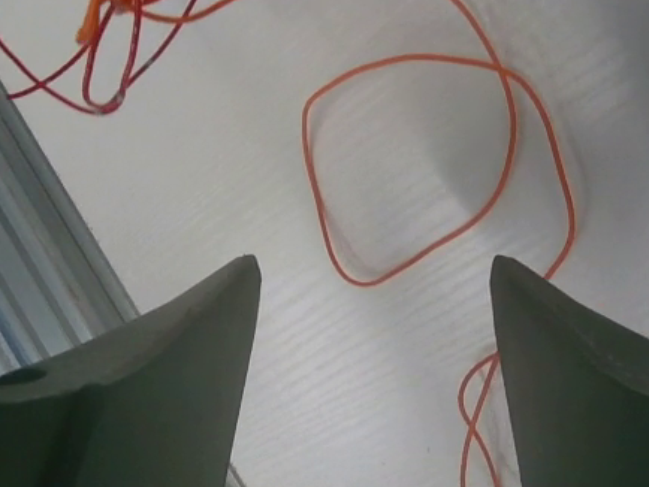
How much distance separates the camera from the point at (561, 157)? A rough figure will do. ~0.18 m
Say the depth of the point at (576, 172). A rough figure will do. ~0.18 m
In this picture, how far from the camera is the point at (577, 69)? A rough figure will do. ~0.17 m
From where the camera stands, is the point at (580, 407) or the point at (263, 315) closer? The point at (580, 407)
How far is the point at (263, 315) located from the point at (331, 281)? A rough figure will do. ~0.04 m
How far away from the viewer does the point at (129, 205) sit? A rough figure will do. ~0.28 m
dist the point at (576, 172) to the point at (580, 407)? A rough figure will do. ~0.11 m
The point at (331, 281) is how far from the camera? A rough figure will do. ~0.24 m
